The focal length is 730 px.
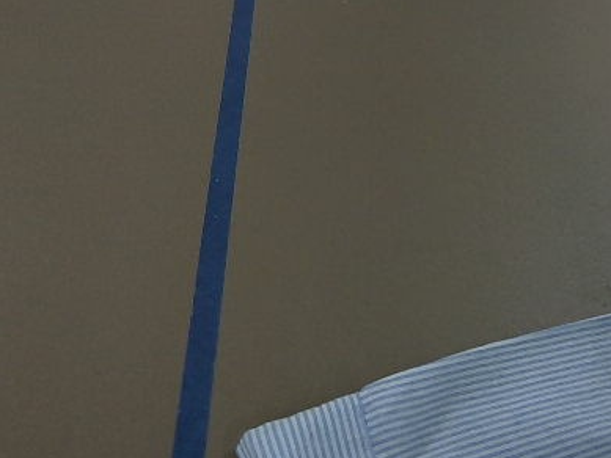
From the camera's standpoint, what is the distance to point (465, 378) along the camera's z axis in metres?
0.251

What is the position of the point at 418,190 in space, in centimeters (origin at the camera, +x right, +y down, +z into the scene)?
(4.8, -1.6, 30.8)

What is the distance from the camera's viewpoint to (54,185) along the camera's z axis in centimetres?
29.0

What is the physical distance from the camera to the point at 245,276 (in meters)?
0.274

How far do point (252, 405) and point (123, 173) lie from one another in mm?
110

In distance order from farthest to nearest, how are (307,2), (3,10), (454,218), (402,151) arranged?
(307,2), (3,10), (402,151), (454,218)

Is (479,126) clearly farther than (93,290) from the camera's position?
Yes

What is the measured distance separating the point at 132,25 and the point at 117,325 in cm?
16.0

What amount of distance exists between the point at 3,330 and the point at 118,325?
0.036 m

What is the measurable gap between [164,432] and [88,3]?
0.218 metres

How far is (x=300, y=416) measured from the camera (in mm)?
234

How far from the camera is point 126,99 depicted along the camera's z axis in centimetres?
32.1

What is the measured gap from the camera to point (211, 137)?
31.3cm

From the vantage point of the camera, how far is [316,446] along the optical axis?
8.97 inches

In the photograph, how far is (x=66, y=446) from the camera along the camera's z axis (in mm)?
231

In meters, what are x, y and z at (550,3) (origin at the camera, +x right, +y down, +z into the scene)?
(0.139, -0.129, 0.403)

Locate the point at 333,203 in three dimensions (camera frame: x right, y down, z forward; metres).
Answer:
(0.012, -0.011, 0.299)

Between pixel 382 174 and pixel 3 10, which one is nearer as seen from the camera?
pixel 382 174

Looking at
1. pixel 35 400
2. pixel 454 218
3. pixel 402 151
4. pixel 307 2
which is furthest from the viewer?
pixel 307 2

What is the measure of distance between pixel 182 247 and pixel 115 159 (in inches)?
2.01

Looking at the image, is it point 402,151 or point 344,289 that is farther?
point 402,151

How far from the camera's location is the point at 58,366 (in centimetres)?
24.6
